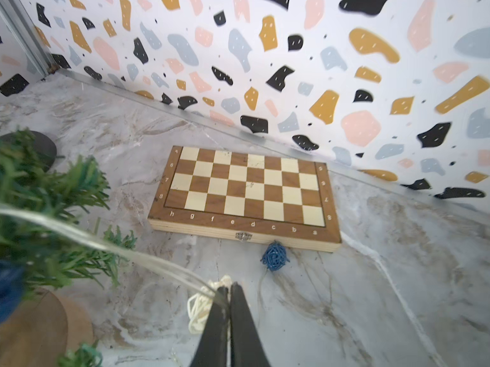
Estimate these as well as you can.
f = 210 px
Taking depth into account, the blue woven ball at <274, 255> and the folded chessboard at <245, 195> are 8.0 centimeters apart.
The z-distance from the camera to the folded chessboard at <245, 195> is 28.9 centimeters.
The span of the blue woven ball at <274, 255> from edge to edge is 3.3 centimeters.
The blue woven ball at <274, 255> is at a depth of 25.8 centimeters.
